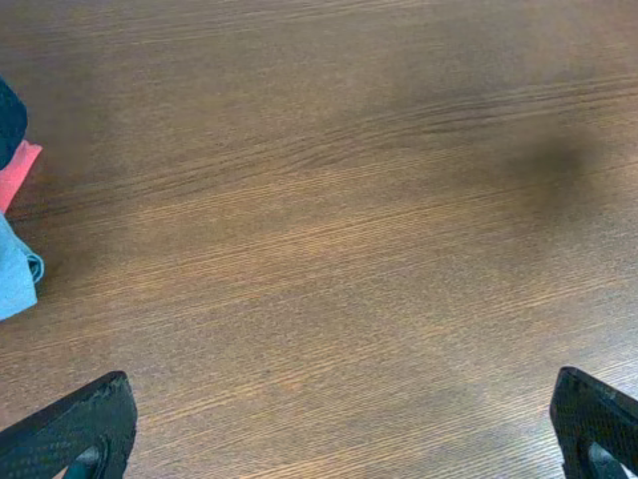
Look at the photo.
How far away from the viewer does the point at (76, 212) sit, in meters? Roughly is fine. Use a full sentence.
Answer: The point at (76, 212) lies at roughly 0.36 meters from the camera.
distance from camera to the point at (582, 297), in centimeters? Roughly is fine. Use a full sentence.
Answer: In camera coordinates, the point at (582, 297) has a depth of 35 centimeters.
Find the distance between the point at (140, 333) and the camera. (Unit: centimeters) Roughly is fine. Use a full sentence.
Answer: From the viewpoint of this photo, the point at (140, 333) is 33 centimeters away.
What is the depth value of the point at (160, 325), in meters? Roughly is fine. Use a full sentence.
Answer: The camera sees the point at (160, 325) at a depth of 0.33 meters.
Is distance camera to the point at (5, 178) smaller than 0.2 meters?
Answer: no
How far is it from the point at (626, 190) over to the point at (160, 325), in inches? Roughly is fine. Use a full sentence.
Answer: The direct distance between the point at (626, 190) and the point at (160, 325) works out to 17 inches.
